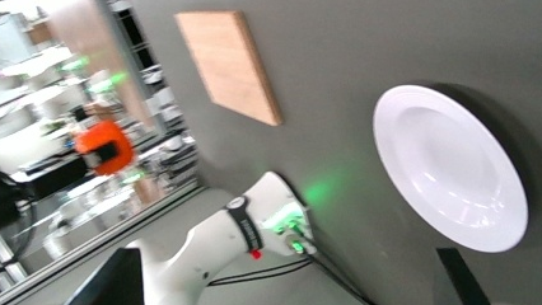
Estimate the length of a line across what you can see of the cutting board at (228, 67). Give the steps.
Real span ≈ 24.2 cm
Edge pixels: (207, 12), (248, 116)
Span in pixels = sqrt((248 - 207)^2 + (116 - 12)^2) = 112 px
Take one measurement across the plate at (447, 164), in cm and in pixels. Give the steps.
Real span ≈ 21.5 cm
Edge pixels: (380, 99), (520, 238)
Span in pixels = sqrt((520 - 380)^2 + (238 - 99)^2) = 197 px
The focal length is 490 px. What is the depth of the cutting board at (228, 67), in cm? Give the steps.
Distance from the camera = focal length * real span / span in pixels = 490 * 24.2 / 112 = 105.9 cm
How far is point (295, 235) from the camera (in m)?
1.093
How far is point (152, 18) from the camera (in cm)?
139.4
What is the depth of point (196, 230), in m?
1.052
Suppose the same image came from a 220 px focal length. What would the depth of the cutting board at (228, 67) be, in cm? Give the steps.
Distance from the camera = focal length * real span / span in pixels = 220 * 24.2 / 112 = 47.5 cm
